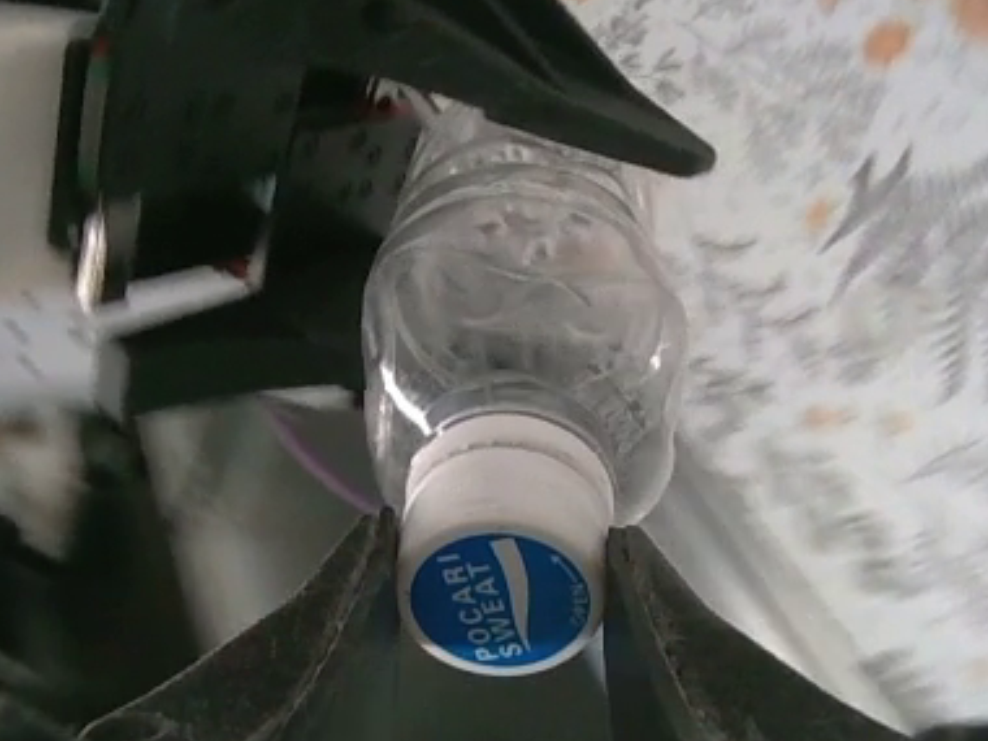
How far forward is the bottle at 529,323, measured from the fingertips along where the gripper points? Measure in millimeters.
Around 45 mm forward.
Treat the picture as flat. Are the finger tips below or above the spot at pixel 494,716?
In the picture, the finger tips are above the spot at pixel 494,716.
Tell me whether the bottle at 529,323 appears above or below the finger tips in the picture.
The bottle at 529,323 appears above the finger tips in the picture.
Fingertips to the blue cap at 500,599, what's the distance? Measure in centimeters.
4.0 cm away.
